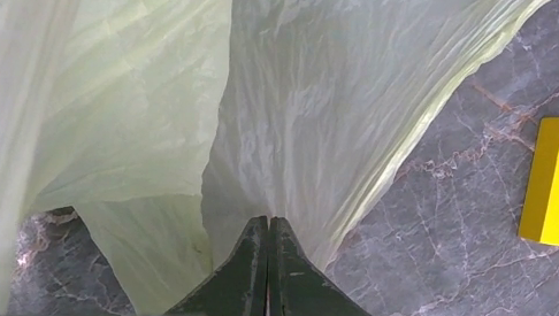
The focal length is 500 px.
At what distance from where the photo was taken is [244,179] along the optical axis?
161 mm

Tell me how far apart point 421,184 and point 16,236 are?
0.138 meters

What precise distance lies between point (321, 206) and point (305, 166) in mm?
15

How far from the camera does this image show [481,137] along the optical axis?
0.640 ft

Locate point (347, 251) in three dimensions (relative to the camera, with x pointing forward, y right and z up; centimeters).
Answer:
(18.0, 2.5, -3.4)

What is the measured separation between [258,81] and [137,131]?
41mm

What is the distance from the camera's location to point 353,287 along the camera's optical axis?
182 millimetres

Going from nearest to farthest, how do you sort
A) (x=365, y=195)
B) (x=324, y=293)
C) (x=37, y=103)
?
(x=324, y=293) → (x=37, y=103) → (x=365, y=195)

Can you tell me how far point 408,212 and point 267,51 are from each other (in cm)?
8.0

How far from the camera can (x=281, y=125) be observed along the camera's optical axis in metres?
0.163

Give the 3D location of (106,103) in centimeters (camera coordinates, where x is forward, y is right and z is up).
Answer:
(14.7, -5.1, 1.6)

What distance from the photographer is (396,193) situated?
0.185 meters

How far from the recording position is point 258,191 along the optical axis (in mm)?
162

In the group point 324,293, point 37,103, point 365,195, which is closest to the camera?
point 324,293

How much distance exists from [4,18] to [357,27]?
106 mm

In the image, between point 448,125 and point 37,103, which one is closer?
point 37,103

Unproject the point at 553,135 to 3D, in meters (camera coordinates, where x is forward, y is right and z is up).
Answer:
(0.196, 0.108, 0.009)

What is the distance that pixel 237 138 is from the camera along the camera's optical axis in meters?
0.160

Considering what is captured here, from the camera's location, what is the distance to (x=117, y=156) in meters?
0.149

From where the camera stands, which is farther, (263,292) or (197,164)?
(197,164)

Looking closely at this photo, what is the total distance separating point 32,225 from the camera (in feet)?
0.481

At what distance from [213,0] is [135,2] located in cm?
2.4

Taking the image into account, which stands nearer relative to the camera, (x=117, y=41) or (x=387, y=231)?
(x=117, y=41)
